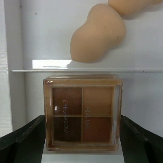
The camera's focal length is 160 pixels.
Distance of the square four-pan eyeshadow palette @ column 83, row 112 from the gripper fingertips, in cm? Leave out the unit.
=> 1.2
